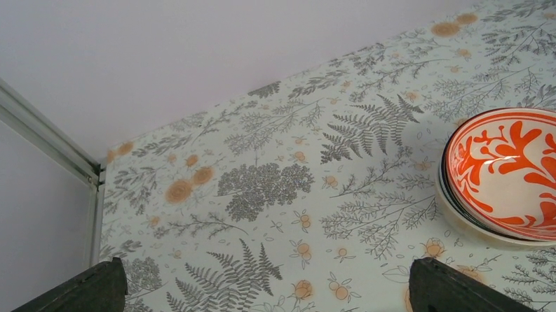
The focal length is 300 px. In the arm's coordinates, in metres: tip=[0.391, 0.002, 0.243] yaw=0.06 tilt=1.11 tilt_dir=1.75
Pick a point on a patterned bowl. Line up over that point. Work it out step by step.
Patterned bowl: at (500, 146)
Where the gripper would land: below the image
Error right in the image ≈ 0.185 m
Error up in the image ≈ 0.156 m
Image right, in the arm's axes = (cos(yaw), sin(yaw)) = (cos(0.06), sin(0.06)) = (0.998, 0.060)
Image up, in the arm's axes = (-sin(yaw), cos(yaw)) = (-0.060, 0.998)
Move = error right × image right + error up × image up = 0.185 × (0.998, 0.060) + 0.156 × (-0.060, 0.998) = (0.175, 0.167) m
Goal = tip + move = (0.391, 0.002) + (0.175, 0.167) = (0.566, 0.169) m
Distance to move = √(0.175² + 0.167²) = 0.242 m
Lined up to begin with (within 0.02 m)? 0.242 ≥ 0.02, so no
